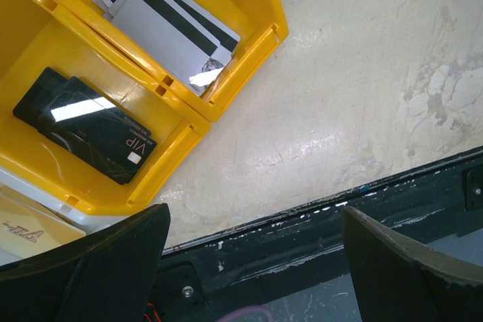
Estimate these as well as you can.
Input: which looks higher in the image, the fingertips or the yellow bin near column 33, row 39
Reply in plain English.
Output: The yellow bin near column 33, row 39 is higher in the image.
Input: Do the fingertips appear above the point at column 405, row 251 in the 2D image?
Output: Yes.
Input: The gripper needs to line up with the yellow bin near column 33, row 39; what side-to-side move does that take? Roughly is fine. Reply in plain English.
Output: For the yellow bin near column 33, row 39: 20 centimetres to the left.
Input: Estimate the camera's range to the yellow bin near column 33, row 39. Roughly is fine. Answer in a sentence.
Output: I'd estimate 25 centimetres.
